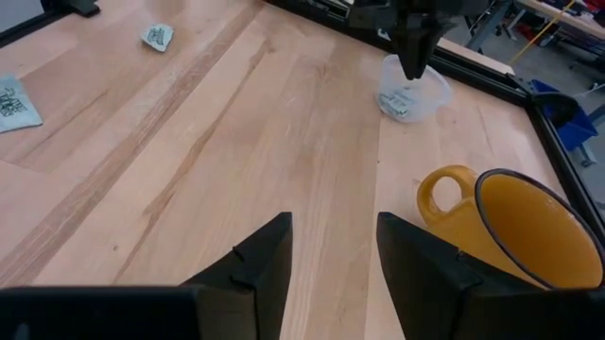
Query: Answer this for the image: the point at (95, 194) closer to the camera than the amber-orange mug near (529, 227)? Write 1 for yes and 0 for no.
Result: 1
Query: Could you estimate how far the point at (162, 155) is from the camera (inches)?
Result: 11.1 in.
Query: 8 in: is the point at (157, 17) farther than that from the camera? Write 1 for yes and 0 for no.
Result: 1
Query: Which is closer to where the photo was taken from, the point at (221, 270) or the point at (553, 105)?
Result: The point at (221, 270).
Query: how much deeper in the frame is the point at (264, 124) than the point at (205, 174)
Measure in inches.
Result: 2.6 in.
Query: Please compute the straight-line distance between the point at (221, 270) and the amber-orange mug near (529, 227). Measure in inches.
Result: 12.6 in.
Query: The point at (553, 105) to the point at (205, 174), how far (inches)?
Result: 25.3 in.
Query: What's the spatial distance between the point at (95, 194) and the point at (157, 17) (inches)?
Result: 11.6 in.
